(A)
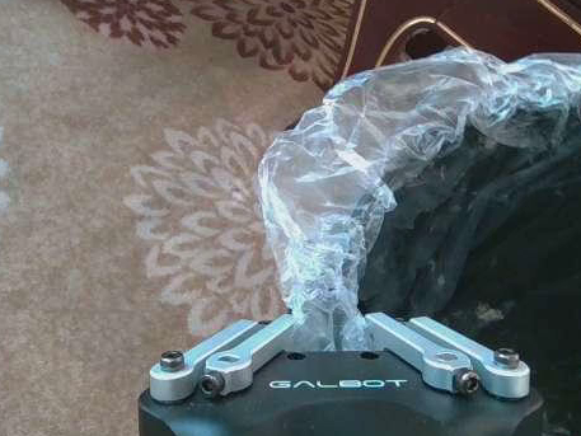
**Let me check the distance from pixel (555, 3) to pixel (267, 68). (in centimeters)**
53.5 cm

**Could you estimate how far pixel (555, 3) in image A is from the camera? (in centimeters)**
53.2 cm

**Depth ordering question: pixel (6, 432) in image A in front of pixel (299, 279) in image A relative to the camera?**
No

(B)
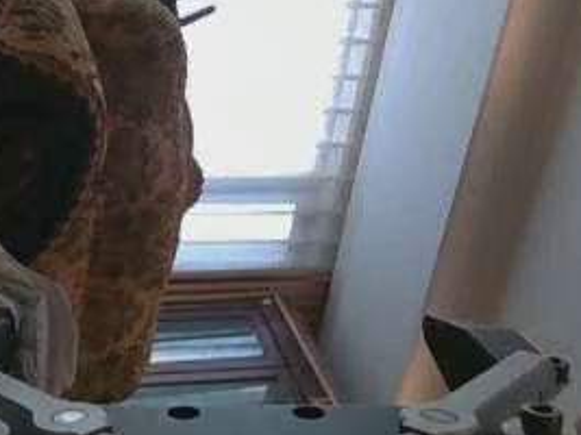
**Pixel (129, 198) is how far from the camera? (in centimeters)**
169.5 cm

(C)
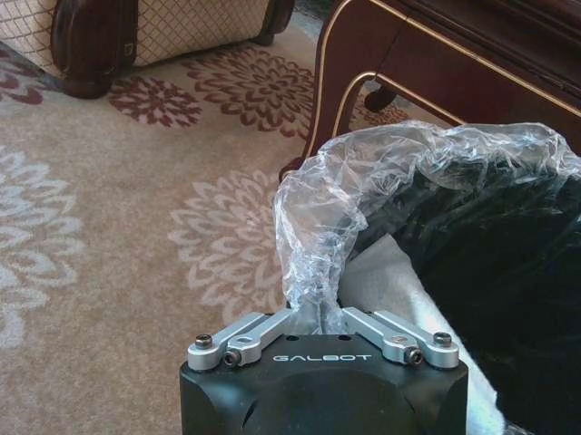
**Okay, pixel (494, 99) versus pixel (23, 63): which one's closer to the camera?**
Pixel (494, 99)

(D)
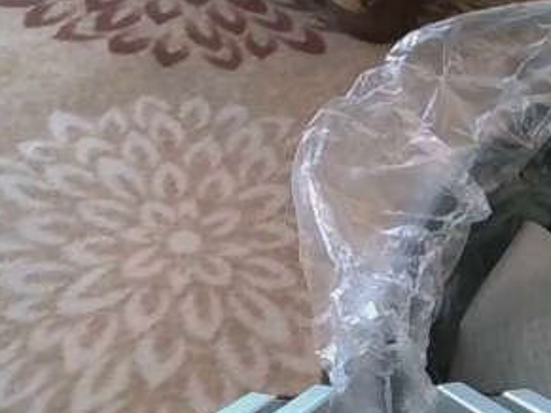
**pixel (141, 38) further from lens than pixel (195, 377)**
Yes

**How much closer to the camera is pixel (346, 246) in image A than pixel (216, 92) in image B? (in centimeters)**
346.3 cm

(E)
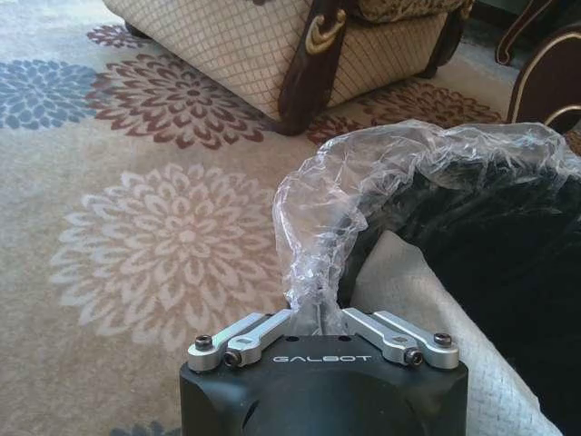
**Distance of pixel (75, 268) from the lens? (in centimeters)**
58.1 cm

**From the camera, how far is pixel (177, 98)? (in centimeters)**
100.3 cm

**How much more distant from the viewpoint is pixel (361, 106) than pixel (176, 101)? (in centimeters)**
16.5 cm

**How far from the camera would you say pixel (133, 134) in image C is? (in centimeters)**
74.9 cm

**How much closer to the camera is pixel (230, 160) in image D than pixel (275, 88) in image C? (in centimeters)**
35.9 cm

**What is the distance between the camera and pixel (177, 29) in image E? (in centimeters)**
99.1 cm

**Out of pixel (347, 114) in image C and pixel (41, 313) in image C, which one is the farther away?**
Pixel (347, 114) in image C

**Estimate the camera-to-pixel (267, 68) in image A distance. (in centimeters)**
94.7 cm

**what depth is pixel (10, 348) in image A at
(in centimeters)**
46.3 cm

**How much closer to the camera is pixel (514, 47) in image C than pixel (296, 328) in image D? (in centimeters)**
15.6 cm

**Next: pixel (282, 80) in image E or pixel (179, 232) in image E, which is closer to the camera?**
Pixel (179, 232) in image E

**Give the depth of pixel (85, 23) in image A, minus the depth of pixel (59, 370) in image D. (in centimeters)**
17.6 cm

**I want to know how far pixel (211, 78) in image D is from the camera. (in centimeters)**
88.8 cm

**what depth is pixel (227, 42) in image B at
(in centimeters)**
352.6 cm

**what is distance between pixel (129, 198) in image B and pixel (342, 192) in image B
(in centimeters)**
248.2 cm

